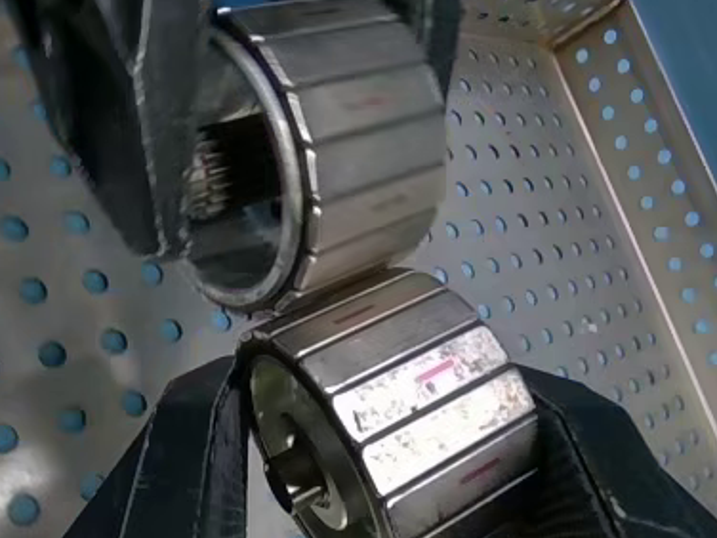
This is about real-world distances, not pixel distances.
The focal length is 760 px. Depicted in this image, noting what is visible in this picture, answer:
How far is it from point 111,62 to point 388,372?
4.1 centimetres

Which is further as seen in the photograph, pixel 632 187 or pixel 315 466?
pixel 632 187

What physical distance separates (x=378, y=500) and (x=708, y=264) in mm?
296

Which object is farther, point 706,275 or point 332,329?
point 706,275

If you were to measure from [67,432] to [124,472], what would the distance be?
85 mm

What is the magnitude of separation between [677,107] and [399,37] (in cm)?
27.8

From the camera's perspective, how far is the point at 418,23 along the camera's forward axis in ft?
0.31

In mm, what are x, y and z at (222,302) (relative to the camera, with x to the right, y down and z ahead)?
(-16, 4, 90)

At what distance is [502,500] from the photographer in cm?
8.0

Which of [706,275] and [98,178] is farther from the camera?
[706,275]

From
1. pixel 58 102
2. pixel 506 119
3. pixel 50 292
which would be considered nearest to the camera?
pixel 58 102

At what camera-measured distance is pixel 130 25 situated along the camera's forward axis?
0.212 ft

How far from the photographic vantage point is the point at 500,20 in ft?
1.02

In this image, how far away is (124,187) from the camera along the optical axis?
0.07 metres

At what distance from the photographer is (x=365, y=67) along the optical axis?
8.4 cm

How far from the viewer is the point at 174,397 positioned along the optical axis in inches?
3.04

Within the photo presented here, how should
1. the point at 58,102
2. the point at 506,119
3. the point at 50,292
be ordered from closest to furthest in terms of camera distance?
the point at 58,102 < the point at 50,292 < the point at 506,119

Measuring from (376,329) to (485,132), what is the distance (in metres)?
0.22

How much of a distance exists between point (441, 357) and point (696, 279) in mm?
287

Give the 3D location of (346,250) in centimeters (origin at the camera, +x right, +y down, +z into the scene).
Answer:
(-0.1, -0.2, 8.4)

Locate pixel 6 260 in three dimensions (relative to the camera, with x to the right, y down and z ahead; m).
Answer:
(-0.072, -0.002, 0.148)

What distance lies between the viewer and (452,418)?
0.257 feet

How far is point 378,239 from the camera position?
0.288ft
